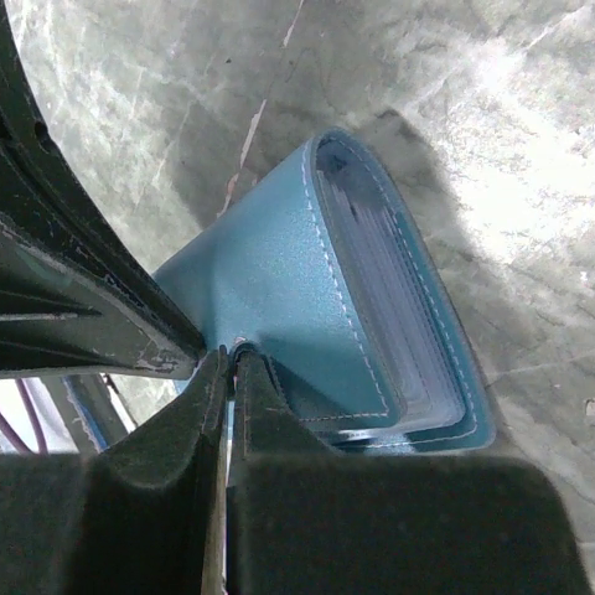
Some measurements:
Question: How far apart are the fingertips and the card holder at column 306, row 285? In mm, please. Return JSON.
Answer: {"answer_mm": 34}

